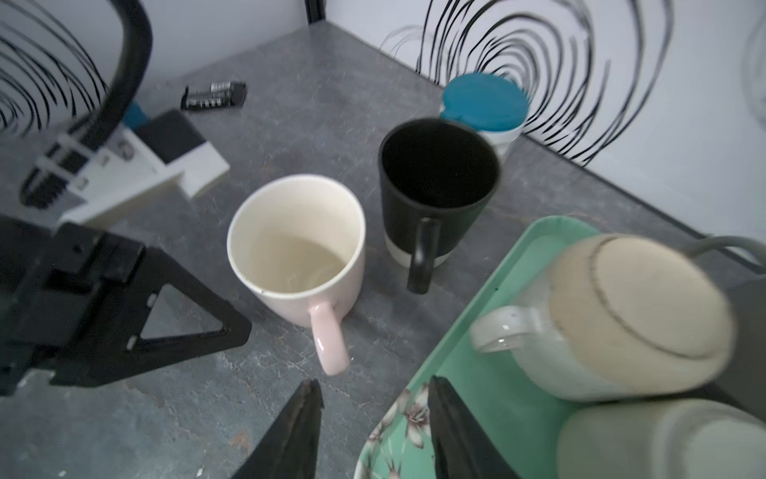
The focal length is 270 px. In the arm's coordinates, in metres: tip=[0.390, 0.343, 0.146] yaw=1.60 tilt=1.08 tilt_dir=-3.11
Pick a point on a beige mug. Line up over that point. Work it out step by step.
Beige mug: pixel (613, 316)
Where the gripper would land: (371, 415)
Gap right in the picture ≈ 0.127 m
Gap up in the picture ≈ 0.035 m
Picture right, in the arm's axes = (cos(yaw), sin(yaw)) = (cos(1.60), sin(1.60)) = (-0.029, 1.000)
Picture up, in the arm's axes = (-sin(yaw), cos(yaw)) = (-1.000, -0.029)
Move = gap right × picture right + gap up × picture up = 0.127 × (-0.029, 1.000) + 0.035 × (-1.000, -0.029) = (-0.039, 0.126) m
Target = tip + move = (0.390, 0.343) + (-0.039, 0.126) = (0.351, 0.469) m
Distance to move = √((-0.039)² + 0.126²) = 0.132 m
Already lined up (within 0.02 m)? 0.132 ≥ 0.02, so no
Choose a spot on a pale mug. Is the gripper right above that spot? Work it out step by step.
Pale mug: pixel (663, 440)
Where the gripper would land: (371, 415)
Gap right in the picture ≈ 0.135 m
Gap up in the picture ≈ -0.015 m
Picture right, in the arm's axes = (cos(yaw), sin(yaw)) = (cos(1.60), sin(1.60)) = (-0.029, 1.000)
Picture up, in the arm's axes = (-sin(yaw), cos(yaw)) = (-1.000, -0.029)
Move = gap right × picture right + gap up × picture up = 0.135 × (-0.029, 1.000) + (-0.015) × (-1.000, -0.029) = (0.011, 0.135) m
Target = tip + move = (0.390, 0.343) + (0.011, 0.135) = (0.401, 0.478) m
Distance to move = √(0.011² + 0.135²) = 0.135 m
Lined up (within 0.02 m)? 0.135 ≥ 0.02, so no
